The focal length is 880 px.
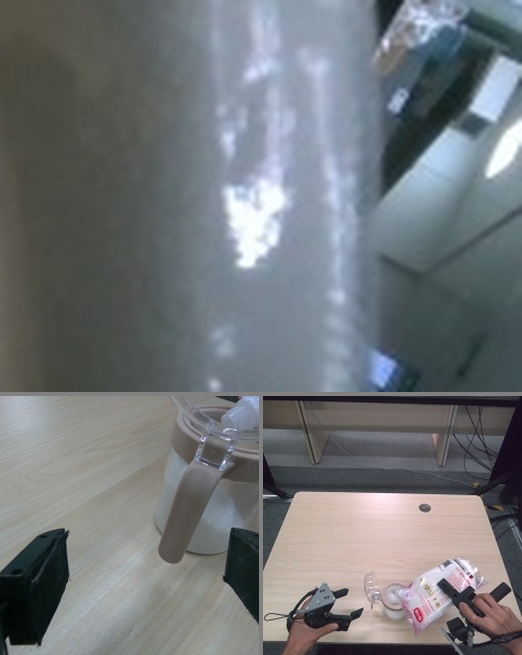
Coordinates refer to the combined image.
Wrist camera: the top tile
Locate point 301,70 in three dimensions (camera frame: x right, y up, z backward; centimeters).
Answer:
(0.2, 0.9, -6.4)

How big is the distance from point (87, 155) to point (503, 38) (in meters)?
4.125

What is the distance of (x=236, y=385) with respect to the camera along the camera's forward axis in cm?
6.3

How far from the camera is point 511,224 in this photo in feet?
13.276

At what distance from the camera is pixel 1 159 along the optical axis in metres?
0.062

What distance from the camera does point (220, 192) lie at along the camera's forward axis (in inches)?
2.43

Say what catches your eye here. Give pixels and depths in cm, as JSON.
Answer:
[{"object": "bag", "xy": [167, 212], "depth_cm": 6.1}]

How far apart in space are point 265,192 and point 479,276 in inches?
160.87

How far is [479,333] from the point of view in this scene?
401.9cm

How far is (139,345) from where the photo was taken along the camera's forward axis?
0.061 m

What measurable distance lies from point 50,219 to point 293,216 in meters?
0.017

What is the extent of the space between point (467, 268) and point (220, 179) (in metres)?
4.077

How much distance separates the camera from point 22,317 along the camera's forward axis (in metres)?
0.063

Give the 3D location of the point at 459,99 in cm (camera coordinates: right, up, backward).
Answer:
(78.3, 39.8, -401.4)

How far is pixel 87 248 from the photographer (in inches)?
2.38
